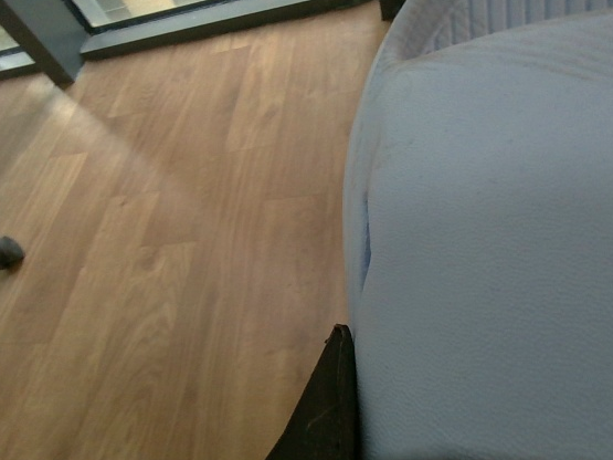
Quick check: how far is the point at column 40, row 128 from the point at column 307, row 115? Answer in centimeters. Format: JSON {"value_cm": 68.9}
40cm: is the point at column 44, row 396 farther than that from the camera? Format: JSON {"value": true}
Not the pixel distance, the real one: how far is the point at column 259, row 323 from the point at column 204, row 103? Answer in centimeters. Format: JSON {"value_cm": 53.5}
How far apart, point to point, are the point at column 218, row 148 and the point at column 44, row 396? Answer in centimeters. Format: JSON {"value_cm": 48.8}
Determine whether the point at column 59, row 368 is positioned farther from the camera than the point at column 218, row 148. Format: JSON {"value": false}
